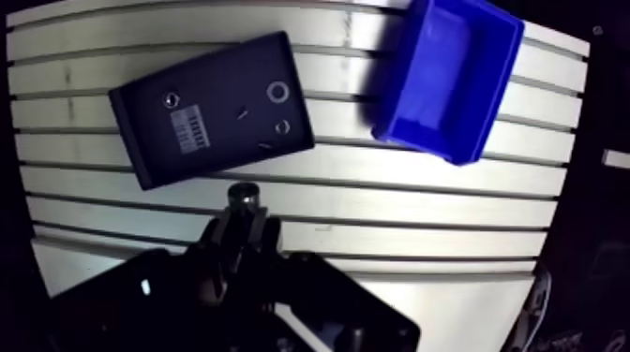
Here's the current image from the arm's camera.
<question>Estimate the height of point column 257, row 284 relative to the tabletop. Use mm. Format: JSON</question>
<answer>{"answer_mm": 299}</answer>
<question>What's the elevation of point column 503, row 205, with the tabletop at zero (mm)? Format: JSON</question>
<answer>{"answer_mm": 0}</answer>
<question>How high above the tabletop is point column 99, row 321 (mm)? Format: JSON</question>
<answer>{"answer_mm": 315}</answer>
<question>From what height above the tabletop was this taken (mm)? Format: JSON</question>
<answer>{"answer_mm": 390}</answer>
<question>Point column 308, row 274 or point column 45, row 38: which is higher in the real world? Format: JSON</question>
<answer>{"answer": "point column 308, row 274"}</answer>
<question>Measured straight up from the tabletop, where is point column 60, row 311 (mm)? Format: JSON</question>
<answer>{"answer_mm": 321}</answer>
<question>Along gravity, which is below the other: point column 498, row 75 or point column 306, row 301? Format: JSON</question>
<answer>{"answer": "point column 498, row 75"}</answer>
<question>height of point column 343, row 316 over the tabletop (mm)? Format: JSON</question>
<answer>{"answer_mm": 311}</answer>
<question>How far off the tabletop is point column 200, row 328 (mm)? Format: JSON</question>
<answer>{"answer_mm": 323}</answer>
